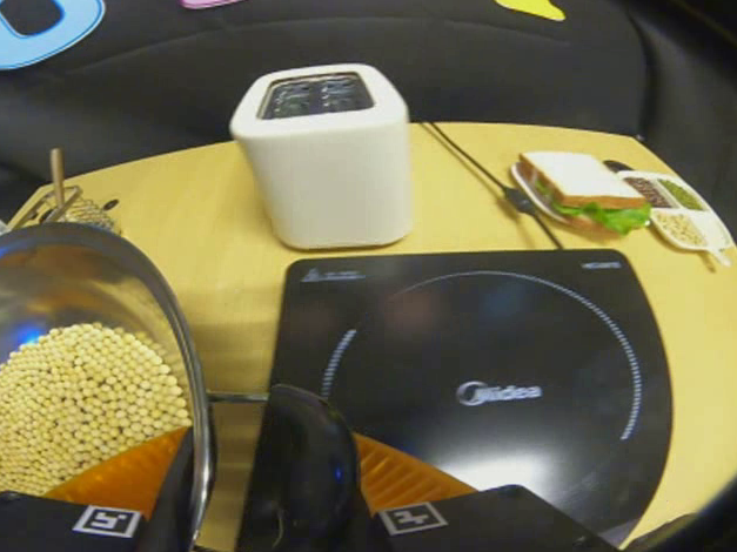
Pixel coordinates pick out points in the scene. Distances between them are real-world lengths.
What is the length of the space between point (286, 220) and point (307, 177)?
55 mm

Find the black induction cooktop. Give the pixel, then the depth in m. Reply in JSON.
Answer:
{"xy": [488, 390], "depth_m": 0.192}

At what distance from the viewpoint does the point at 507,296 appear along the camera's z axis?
9.28 inches

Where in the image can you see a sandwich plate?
(581,190)

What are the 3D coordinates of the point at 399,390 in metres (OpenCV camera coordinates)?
(0.021, 0.072, 0.194)

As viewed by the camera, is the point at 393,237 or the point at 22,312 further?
the point at 393,237

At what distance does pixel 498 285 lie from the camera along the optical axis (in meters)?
0.242

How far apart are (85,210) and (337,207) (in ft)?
1.012

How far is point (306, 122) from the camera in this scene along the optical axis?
0.204 meters

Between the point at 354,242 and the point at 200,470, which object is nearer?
the point at 200,470

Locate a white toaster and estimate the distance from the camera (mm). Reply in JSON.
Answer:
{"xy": [328, 155], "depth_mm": 226}

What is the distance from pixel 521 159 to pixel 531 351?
11.27 inches

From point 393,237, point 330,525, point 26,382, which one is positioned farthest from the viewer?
point 393,237

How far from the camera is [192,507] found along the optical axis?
0.074 m

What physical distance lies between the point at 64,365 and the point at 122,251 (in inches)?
4.22

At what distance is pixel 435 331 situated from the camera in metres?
0.219

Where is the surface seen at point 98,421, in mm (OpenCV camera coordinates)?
(-142, 90, 136)

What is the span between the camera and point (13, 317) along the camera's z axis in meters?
0.144

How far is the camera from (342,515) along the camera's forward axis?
7.7cm

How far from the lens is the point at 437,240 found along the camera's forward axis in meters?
0.315
